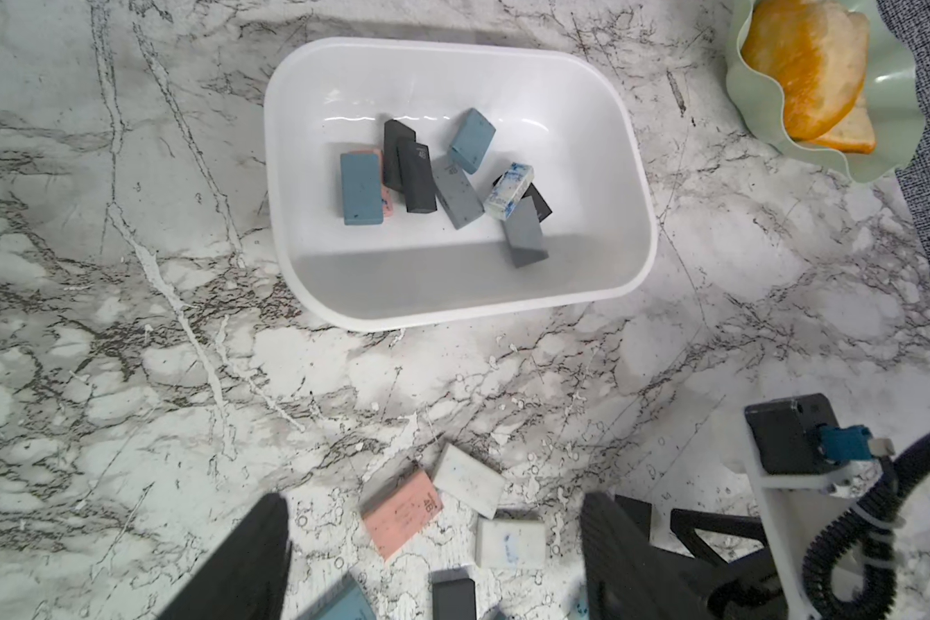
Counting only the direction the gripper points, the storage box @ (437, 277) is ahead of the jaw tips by 213 mm.
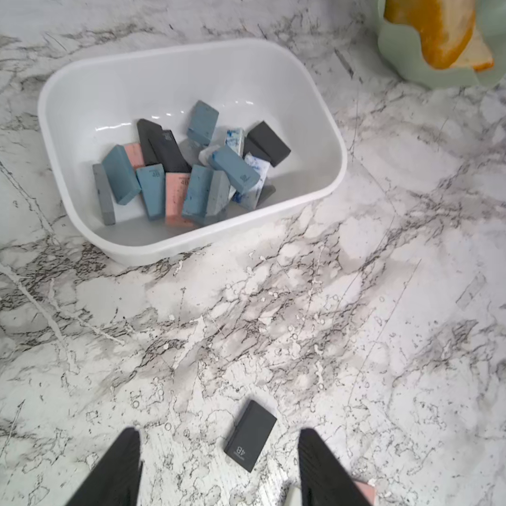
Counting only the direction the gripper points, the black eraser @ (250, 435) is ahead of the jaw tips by 104 mm.
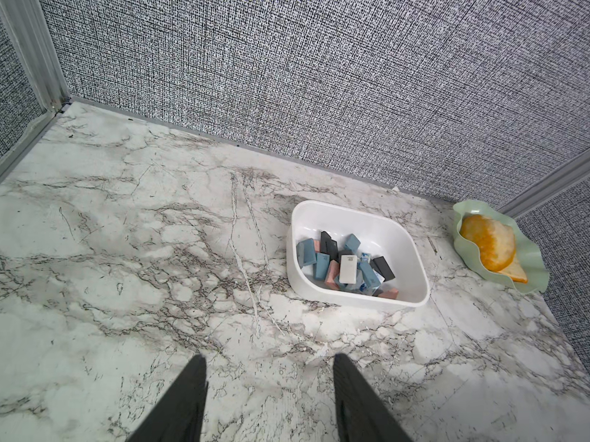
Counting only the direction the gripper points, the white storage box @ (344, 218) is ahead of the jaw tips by 360 mm.
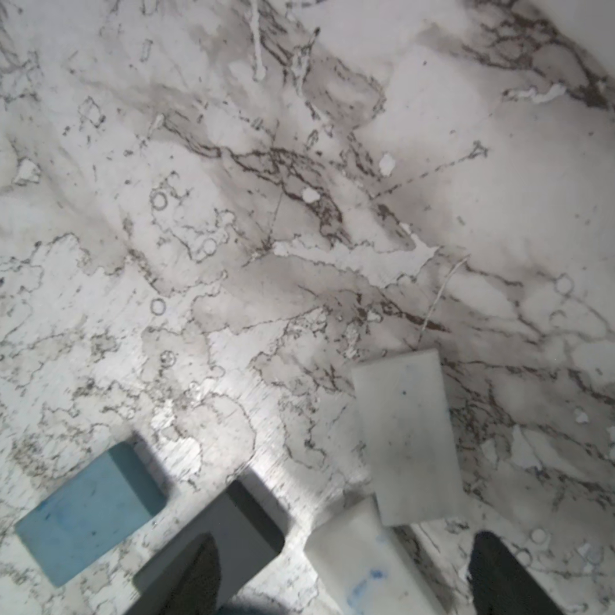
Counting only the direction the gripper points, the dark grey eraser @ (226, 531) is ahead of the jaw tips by 22 mm.
